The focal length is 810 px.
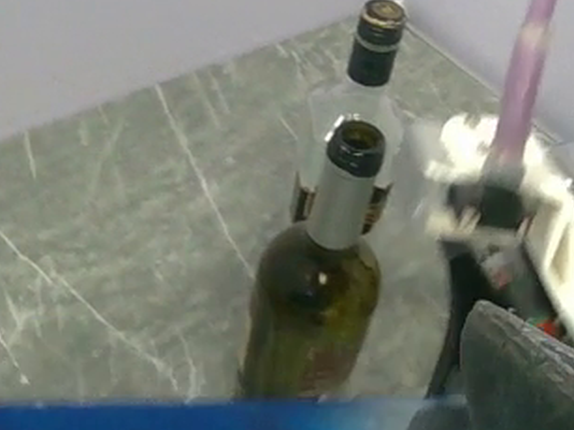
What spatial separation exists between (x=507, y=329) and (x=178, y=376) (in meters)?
0.522

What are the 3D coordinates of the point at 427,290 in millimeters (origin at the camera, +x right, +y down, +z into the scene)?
(123, 67, 719)

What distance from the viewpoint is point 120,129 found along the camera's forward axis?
799 millimetres

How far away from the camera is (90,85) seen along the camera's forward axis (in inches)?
31.46

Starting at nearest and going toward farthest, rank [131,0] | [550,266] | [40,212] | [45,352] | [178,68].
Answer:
[550,266] → [45,352] → [40,212] → [131,0] → [178,68]

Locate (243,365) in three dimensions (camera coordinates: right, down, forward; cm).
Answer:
(-2.9, 9.9, 53.0)

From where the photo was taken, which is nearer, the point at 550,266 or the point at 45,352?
the point at 550,266

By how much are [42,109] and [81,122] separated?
41 millimetres

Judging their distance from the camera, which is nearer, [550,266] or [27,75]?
[550,266]

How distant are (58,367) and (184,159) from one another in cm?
25.3

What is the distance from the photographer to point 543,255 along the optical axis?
26.1cm

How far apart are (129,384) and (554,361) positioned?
538 millimetres

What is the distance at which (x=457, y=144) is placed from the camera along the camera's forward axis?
10.08 inches

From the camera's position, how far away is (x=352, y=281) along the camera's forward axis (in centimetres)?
45.3

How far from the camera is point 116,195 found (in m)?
0.741

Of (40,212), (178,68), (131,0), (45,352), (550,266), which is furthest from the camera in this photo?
(178,68)

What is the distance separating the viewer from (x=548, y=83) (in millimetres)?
928

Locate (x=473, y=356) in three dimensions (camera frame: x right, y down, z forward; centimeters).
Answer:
(3.2, 2.4, 14.0)

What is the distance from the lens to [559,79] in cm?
91.4

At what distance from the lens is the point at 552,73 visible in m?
0.917

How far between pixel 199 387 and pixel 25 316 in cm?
15.1

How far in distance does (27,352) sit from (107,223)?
14.6 centimetres
